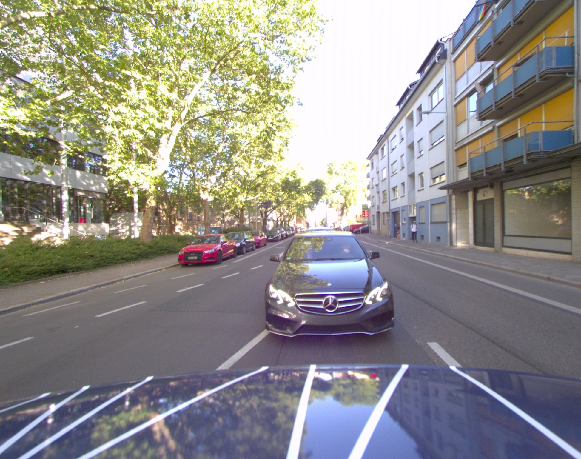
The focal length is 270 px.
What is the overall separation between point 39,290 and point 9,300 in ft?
3.99

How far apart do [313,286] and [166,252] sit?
14445mm

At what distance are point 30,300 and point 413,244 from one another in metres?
20.8

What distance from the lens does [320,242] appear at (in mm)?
5329

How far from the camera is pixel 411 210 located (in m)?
24.5

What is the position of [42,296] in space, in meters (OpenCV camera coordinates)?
(-6.57, 1.79, 7.94)

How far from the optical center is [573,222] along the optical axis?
27.3ft

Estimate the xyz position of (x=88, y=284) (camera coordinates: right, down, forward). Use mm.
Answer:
(-6458, 1778, 9434)

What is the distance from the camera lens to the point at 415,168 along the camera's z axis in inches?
896

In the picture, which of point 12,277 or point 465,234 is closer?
point 12,277

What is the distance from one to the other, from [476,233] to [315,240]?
12845 mm

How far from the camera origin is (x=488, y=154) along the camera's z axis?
35.3 feet

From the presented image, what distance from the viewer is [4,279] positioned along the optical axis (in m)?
8.64

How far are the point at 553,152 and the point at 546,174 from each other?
1.68m

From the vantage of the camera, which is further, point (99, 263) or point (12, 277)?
point (99, 263)

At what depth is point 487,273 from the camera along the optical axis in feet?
29.3

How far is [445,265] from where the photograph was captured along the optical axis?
429 inches

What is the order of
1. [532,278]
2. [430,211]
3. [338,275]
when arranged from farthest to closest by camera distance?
[430,211] > [532,278] > [338,275]

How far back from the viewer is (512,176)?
36.2 ft

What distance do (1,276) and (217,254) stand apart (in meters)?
6.53

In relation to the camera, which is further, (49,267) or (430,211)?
(430,211)

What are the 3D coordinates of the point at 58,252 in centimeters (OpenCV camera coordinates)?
(-892, 89, 1145)

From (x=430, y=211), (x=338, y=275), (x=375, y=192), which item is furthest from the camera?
(x=375, y=192)
